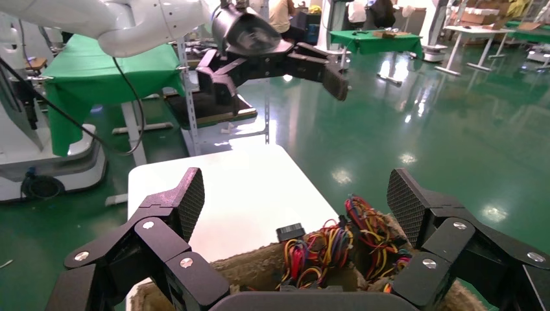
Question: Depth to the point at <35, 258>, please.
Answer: Estimated at 143.1 cm.

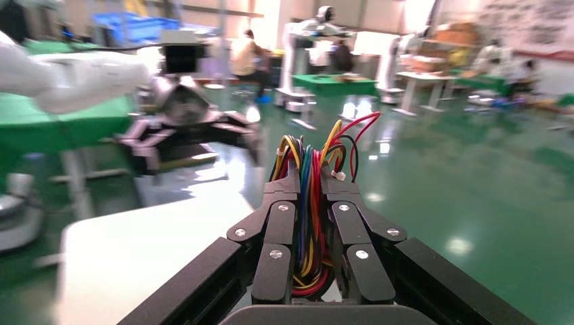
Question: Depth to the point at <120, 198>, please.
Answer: Estimated at 215.5 cm.

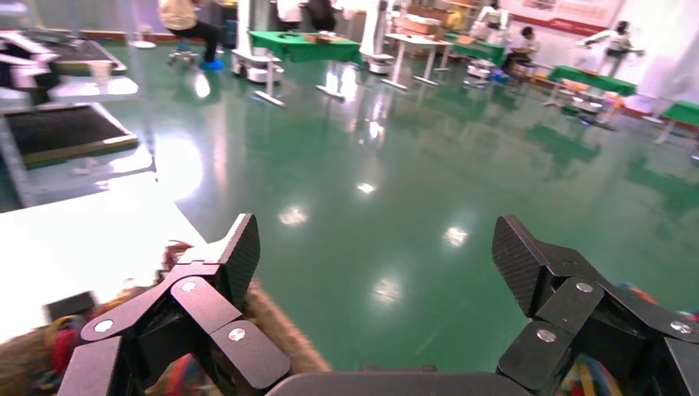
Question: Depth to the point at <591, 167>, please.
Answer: Estimated at 363.2 cm.

